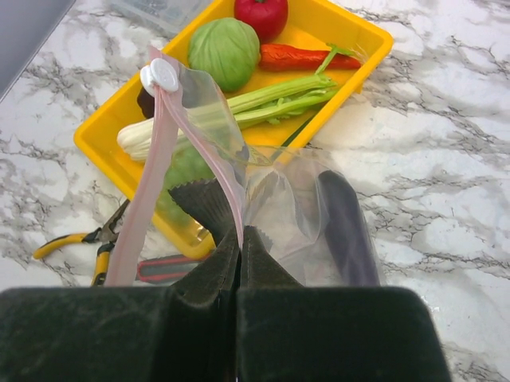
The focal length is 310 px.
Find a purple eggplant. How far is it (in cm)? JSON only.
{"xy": [344, 224], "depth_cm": 36.0}
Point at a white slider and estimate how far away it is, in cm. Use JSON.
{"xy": [160, 76], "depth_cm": 13.7}
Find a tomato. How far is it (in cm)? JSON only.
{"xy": [262, 12], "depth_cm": 42.9}
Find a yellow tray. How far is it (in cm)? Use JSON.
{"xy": [362, 44], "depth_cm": 42.3}
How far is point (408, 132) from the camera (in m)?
0.417
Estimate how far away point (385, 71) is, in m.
0.450
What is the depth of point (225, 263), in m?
0.099
